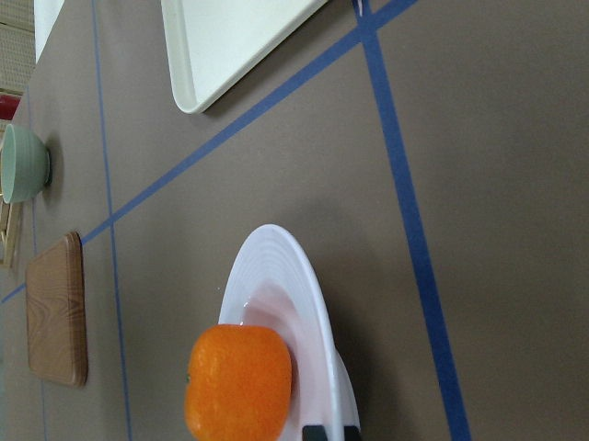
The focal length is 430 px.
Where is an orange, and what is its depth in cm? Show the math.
Location: (240, 371)
Endpoints: (188, 382), (290, 382)
Apparent size = 290 - 188 = 102 px
Physical size ≈ 4.9 cm
Distance = focal length × physical size / apparent size = 430 × 4.9 / 102 = 20.7 cm
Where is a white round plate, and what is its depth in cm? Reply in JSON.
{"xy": [272, 291], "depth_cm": 23.2}
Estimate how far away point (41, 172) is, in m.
0.712
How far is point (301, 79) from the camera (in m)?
0.270
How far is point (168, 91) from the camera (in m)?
0.406
